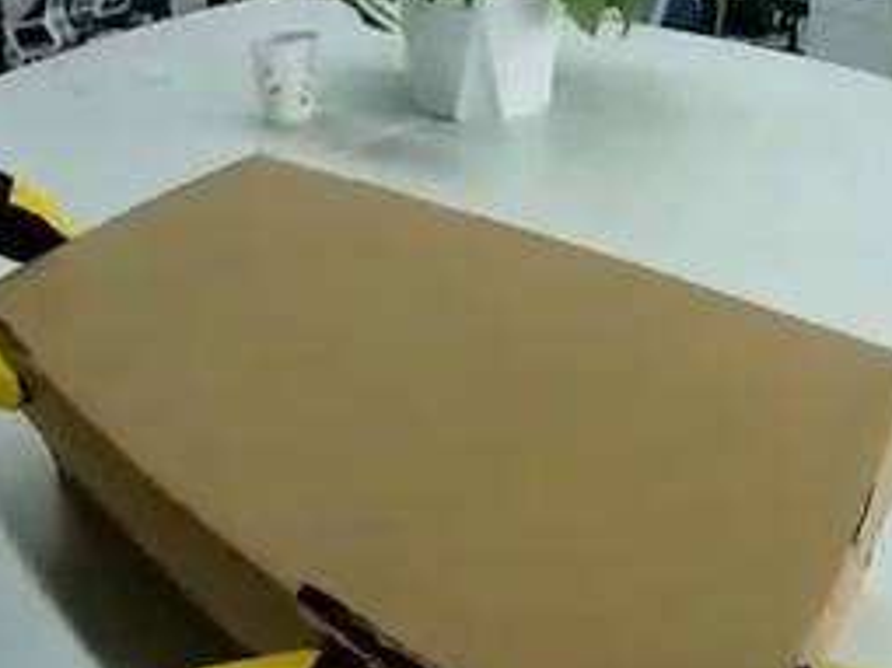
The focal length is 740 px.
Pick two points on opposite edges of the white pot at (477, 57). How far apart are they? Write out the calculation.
Real size ~ 13.5 cm
Edge pixels: (407, 54), (554, 54)
Size in pixels = 554 - 407 = 147 px
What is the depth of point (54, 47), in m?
3.805
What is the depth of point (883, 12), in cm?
276.7
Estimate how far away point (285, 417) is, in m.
0.152
